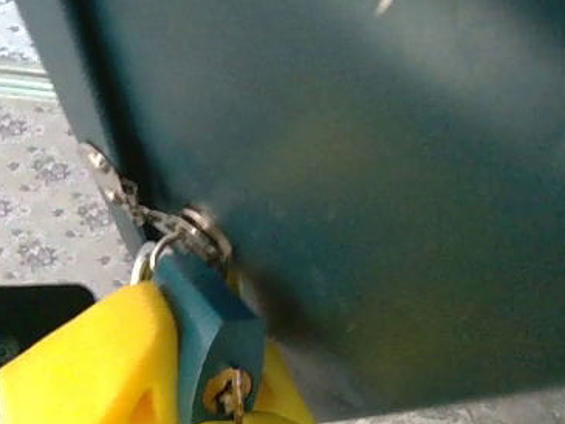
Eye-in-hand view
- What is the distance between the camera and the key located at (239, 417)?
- 0.09 meters.
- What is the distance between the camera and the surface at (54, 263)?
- 0.73 meters.
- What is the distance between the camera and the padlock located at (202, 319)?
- 0.09 meters.
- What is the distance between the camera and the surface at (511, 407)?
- 0.25 meters.
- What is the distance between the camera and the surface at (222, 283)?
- 0.09 meters.
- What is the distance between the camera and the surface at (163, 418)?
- 0.09 meters.
